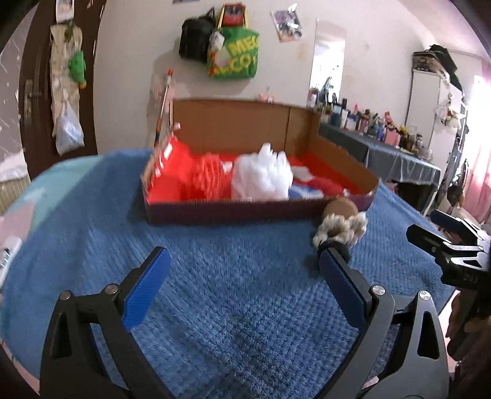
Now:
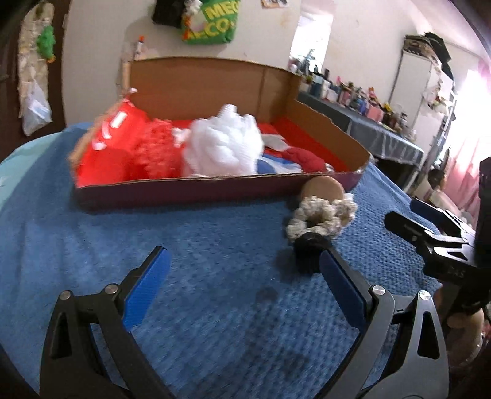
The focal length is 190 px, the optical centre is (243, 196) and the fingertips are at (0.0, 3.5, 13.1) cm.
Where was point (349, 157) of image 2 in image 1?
[362, 183]
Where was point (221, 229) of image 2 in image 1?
[263, 240]
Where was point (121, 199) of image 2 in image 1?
[183, 214]
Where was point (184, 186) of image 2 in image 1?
[234, 207]
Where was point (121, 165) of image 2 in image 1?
[176, 188]
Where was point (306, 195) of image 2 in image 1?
[327, 213]
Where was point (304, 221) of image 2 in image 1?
[326, 233]
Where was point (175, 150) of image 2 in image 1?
[225, 179]
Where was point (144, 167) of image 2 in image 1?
[203, 192]
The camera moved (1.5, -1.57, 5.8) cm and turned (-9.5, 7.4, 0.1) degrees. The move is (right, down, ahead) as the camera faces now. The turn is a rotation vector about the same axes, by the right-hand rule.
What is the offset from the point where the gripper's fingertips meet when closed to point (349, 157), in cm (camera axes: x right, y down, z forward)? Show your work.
In image 1: (362, 183)
Lens distortion: too large to triangulate
Estimated depth ≈ 26.2 cm
Right of the camera ≈ 16.6 cm
Down from the camera ≈ -6.1 cm
From the fingertips = (right, down, depth) - fingertips = (16.6, -6.1, 26.2) - (0.0, 3.5, 13.1) = (16.6, -9.6, 13.1) cm
Between the fingers? no
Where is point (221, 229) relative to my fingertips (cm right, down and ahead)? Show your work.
In image 1: (263, 240)
Lens distortion: small
Corrected for the turn = (263, 240) rotated by (9.5, -7.4, -0.1) degrees = (238, 208)
Parallax in y = 208 - 229 = -21 px
Pixels from centre = 208 - 196 = 12 px
Depth = (focal length · move down - pixels from centre · move ahead) / parallax = (190 · (-1.57) - 12 · 5.8) / (-21) = (-298.3 - 69.6) / (-21) = -367.9 / (-21) = 17.5 cm
Right of the camera ≈ -2.0 cm
Down from the camera ≈ 3.2 cm
From the fingertips = (right, down, depth) - fingertips = (-2.0, 3.2, 17.5) - (0.0, 3.5, 13.1) = (-2.0, -0.3, 4.4) cm
Between the fingers? no
